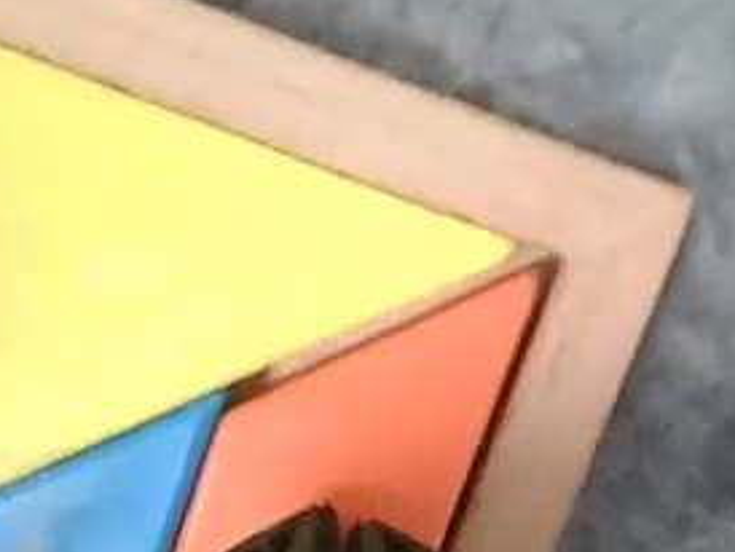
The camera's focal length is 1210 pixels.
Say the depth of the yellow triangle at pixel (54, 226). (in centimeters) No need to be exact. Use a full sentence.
The camera sees the yellow triangle at pixel (54, 226) at a depth of 12 cm.

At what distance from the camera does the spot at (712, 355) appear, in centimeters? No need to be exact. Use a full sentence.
From the lens, the spot at (712, 355) is about 13 cm away.

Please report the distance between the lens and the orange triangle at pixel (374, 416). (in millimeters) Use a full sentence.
The depth of the orange triangle at pixel (374, 416) is 122 mm.

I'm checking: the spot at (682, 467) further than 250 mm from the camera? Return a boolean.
false

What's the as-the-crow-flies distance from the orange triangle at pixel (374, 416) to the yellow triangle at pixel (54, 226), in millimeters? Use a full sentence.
The distance separating the orange triangle at pixel (374, 416) and the yellow triangle at pixel (54, 226) is roughly 37 mm.

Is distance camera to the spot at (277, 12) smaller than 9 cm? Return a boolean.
false

